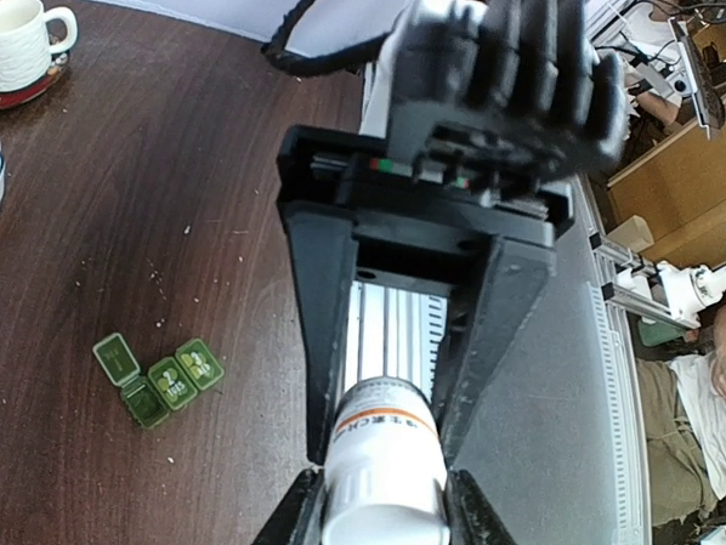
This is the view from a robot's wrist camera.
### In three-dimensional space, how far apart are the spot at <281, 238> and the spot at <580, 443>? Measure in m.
0.497

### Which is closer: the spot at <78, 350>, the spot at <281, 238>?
spot at <78, 350>

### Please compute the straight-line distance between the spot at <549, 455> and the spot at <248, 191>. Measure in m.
0.503

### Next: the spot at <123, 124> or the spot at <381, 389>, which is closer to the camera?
spot at <381, 389>

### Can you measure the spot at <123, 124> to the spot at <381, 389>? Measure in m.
0.459

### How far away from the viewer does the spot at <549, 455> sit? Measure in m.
0.465

